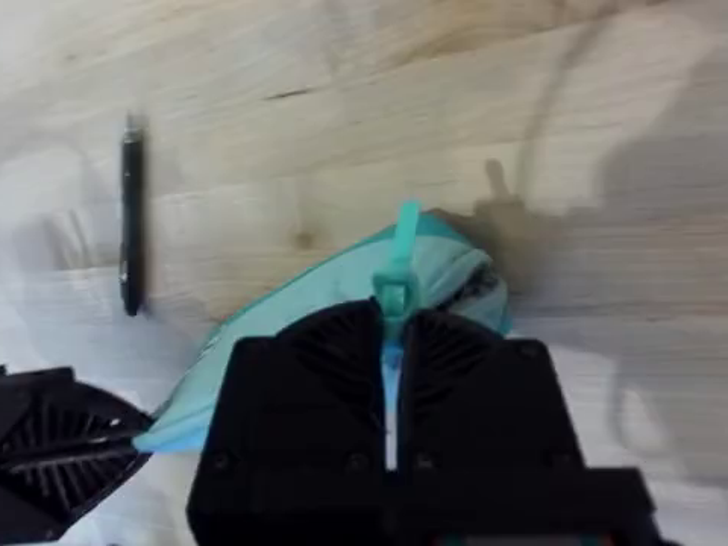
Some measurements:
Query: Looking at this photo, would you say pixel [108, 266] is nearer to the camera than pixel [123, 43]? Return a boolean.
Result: False
